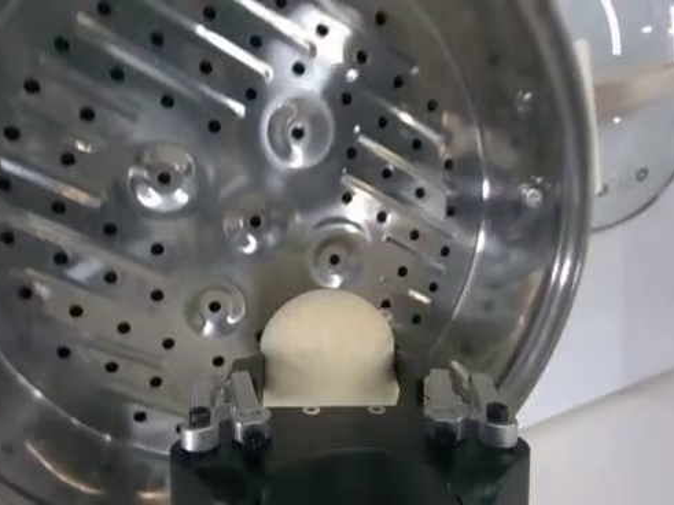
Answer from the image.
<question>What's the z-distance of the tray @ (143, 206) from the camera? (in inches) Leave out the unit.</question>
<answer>8.7</answer>
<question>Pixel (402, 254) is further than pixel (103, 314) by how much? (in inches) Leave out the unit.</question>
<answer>1.9</answer>
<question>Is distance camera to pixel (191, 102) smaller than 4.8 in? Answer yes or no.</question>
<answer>No.</answer>
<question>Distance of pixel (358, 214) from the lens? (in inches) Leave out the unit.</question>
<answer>10.2</answer>
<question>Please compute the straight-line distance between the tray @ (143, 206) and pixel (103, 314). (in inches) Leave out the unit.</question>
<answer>2.3</answer>
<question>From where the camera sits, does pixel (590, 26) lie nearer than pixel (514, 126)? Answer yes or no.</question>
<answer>No.</answer>
